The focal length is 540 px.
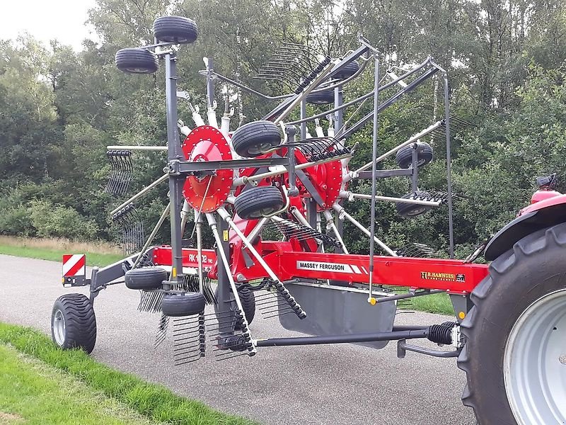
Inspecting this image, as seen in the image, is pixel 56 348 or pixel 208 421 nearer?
pixel 208 421

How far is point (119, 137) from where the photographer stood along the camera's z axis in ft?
66.7

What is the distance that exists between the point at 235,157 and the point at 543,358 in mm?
2734

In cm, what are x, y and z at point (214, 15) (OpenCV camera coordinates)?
(-265, -762, 2111)

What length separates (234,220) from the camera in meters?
5.00

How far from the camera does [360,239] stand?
12.2 metres

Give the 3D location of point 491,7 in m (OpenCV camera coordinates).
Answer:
(7.85, -7.72, 20.50)

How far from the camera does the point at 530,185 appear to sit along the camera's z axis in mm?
11938

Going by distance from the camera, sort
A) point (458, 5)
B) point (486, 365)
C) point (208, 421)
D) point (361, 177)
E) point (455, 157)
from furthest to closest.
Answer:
point (458, 5) → point (455, 157) → point (361, 177) → point (208, 421) → point (486, 365)

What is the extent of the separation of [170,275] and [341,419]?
1939 millimetres

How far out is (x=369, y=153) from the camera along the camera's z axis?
12188mm

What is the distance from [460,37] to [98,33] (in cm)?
2120

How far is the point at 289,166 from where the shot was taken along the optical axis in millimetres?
3990

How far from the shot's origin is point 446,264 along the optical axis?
339 centimetres

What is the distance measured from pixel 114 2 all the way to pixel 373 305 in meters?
27.6

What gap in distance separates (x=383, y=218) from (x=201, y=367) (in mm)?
8020

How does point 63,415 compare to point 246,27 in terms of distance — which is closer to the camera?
point 63,415

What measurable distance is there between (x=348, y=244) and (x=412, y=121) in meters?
3.34

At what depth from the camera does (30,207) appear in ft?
89.0

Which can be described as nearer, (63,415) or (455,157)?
(63,415)

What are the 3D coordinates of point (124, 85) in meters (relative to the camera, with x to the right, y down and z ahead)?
(-7.90, -6.31, 27.03)

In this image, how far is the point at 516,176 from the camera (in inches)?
476

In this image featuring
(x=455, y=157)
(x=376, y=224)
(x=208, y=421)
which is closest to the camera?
(x=208, y=421)
